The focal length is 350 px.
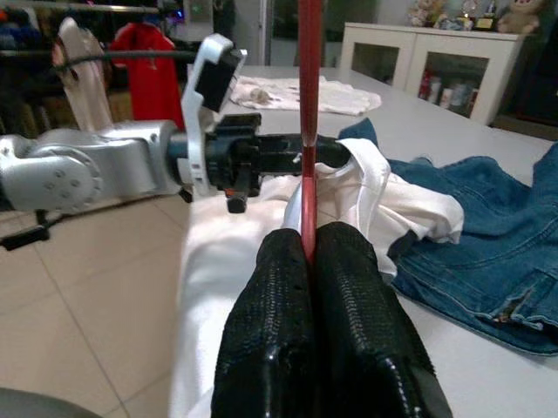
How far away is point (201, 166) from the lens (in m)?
0.248

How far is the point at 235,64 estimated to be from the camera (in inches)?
8.82

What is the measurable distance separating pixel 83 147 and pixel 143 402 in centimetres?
89.4

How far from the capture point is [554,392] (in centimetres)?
24.1

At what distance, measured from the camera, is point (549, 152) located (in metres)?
0.460

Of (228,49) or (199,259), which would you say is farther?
(199,259)

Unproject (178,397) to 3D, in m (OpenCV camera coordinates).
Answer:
(-0.064, 0.122, 0.222)

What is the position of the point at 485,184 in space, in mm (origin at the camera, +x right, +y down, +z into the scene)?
(290, -32, 490)

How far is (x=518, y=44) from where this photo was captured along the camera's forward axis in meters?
1.188

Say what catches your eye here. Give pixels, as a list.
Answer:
- red bar (310, 104)

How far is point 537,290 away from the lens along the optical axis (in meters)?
0.313

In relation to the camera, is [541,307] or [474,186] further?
[474,186]

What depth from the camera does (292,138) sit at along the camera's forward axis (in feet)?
0.852

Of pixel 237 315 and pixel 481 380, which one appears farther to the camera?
pixel 481 380

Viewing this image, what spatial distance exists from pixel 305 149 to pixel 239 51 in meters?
0.167

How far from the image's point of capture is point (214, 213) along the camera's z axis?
1.226 feet
